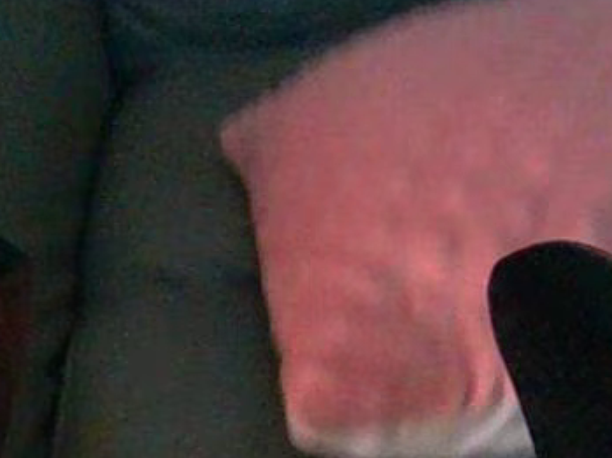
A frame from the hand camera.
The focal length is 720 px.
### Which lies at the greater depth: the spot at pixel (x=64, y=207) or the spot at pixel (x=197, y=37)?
spot at pixel (x=197, y=37)

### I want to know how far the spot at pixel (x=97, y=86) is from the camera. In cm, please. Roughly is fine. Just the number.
51

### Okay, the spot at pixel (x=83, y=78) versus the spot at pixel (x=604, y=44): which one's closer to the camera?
spot at pixel (x=604, y=44)

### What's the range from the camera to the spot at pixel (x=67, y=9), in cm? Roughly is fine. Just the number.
49

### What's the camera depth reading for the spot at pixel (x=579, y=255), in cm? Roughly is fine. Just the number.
9

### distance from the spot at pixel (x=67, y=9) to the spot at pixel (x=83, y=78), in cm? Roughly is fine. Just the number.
5

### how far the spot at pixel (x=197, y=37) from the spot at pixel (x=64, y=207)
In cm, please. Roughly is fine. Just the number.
20

